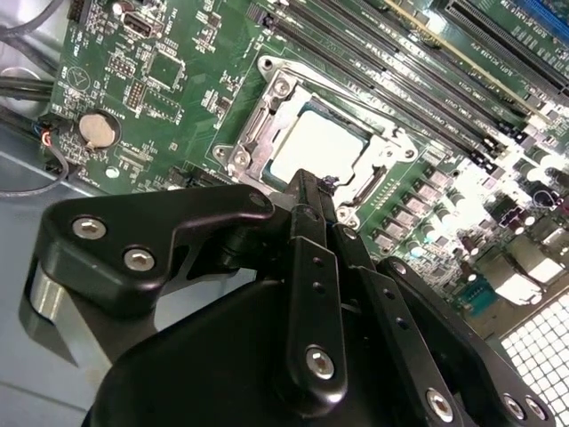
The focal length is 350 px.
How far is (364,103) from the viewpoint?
0.188m

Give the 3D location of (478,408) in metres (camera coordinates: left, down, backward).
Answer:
(-0.046, 0.046, -0.081)

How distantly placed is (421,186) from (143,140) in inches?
6.52

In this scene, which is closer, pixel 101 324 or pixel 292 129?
pixel 101 324

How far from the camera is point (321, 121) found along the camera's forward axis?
187 mm

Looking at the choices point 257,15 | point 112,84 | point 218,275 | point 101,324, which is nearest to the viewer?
point 101,324

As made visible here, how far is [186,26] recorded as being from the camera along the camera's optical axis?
0.572 ft

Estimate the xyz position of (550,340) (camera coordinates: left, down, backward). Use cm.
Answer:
(-15.3, 7.3, -19.9)

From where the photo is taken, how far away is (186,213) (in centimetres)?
8.8

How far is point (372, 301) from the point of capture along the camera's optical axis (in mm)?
90

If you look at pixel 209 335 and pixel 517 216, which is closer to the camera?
pixel 209 335

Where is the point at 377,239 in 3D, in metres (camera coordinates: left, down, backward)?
(-0.060, 0.018, -0.225)

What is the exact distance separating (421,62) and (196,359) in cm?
17.5

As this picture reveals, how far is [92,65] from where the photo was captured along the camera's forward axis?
0.607 ft

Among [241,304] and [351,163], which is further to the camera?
[351,163]

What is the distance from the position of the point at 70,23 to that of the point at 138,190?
0.095m

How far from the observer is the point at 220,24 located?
0.569 feet

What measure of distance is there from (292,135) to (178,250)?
0.379 feet

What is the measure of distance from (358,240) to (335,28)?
10.8 cm

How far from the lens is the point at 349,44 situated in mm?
173

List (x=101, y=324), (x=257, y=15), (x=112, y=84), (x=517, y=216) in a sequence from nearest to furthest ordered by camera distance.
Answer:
(x=101, y=324), (x=257, y=15), (x=112, y=84), (x=517, y=216)

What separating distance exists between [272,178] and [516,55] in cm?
13.8

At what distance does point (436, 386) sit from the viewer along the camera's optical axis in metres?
0.070
